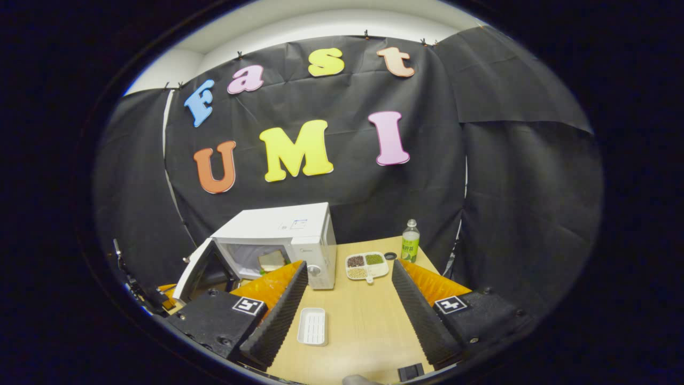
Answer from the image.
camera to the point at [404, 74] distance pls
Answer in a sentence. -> The range from the camera to the point at [404, 74] is 0.646 meters.
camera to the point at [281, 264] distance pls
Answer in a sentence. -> The range from the camera to the point at [281, 264] is 0.561 meters.
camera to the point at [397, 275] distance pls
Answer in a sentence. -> The range from the camera to the point at [397, 275] is 0.126 meters.
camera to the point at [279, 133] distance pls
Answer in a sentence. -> The range from the camera to the point at [279, 133] is 0.768 meters.
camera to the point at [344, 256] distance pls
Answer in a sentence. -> The range from the camera to the point at [344, 256] is 0.684 meters.
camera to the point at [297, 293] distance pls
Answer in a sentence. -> The range from the camera to the point at [297, 293] is 0.106 meters.
